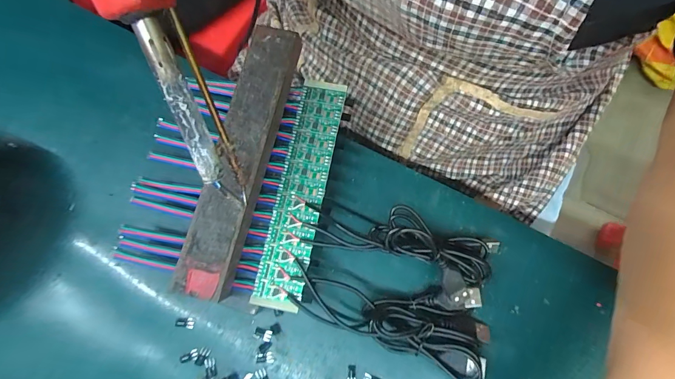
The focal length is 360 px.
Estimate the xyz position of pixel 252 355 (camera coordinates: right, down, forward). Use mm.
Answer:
(-57, 113, 246)

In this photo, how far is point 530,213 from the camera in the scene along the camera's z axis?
36.6 cm

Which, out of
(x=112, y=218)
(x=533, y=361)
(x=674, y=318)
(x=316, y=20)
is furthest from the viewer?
(x=316, y=20)

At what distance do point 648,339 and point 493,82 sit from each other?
197 mm

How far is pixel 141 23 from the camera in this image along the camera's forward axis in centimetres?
17.2

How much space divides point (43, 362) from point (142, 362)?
0.211 feet

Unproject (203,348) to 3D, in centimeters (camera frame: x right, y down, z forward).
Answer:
(-9.0, 10.8, 24.7)

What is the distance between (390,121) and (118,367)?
0.275 meters

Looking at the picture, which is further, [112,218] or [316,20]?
[316,20]

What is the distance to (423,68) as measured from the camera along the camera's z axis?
29.0cm

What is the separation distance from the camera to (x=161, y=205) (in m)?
0.264

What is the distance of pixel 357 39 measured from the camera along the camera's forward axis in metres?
0.313

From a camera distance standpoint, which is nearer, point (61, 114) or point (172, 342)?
point (172, 342)

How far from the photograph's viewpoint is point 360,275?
26.1 centimetres

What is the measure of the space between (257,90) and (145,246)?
0.133 meters

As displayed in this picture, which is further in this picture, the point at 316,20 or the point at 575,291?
the point at 316,20

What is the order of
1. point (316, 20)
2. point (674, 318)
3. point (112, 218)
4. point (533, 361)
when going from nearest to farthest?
point (674, 318) < point (533, 361) < point (112, 218) < point (316, 20)

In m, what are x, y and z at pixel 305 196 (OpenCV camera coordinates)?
(-0.022, 0.005, 0.250)

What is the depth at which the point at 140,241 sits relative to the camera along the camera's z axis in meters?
0.254

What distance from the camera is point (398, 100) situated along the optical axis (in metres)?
0.306

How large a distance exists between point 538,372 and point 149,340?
268 mm

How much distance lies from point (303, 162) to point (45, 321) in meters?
0.204

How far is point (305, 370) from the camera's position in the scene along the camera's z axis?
24.3cm
